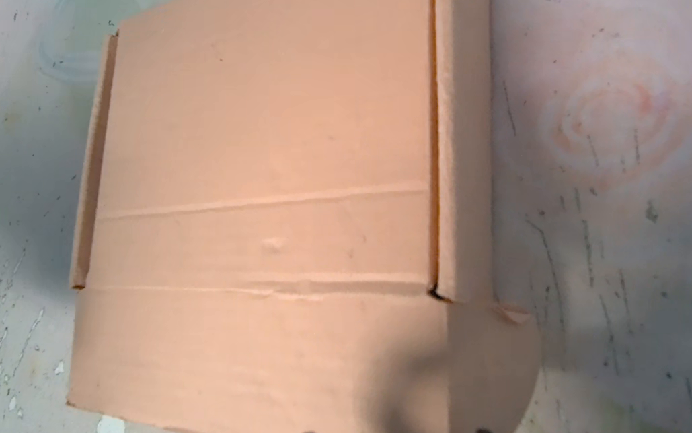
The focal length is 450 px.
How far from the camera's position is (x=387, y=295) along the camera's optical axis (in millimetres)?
111

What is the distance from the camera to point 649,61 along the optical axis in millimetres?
121

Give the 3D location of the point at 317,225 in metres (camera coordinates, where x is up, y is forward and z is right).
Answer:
(-0.002, 0.125, -0.007)

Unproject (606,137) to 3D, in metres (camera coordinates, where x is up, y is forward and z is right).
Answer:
(0.021, 0.124, 0.076)

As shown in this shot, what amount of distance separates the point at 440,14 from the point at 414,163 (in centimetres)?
3.7

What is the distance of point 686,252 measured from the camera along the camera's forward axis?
0.110 meters

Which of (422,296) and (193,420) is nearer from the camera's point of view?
(422,296)

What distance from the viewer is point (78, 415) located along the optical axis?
0.247m

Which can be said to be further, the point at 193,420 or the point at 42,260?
the point at 42,260

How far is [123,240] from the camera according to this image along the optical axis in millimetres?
172

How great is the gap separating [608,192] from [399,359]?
7.4 centimetres

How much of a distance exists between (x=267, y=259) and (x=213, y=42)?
77 mm

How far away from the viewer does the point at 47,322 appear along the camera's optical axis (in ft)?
0.909

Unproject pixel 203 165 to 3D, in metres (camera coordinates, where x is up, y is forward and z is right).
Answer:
(0.016, 0.154, -0.046)

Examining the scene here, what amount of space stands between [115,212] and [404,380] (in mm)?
126

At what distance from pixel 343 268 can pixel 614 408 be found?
7.9cm

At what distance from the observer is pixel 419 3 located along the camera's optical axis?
11.7 cm

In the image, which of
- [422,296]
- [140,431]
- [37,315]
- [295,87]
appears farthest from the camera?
[37,315]

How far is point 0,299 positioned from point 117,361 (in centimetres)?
20.2

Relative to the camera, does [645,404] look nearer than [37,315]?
Yes

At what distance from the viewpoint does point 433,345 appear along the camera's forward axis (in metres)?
0.104

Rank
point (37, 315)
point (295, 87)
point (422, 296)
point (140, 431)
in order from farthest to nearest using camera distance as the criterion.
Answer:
point (37, 315)
point (140, 431)
point (295, 87)
point (422, 296)

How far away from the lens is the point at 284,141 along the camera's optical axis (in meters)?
0.135
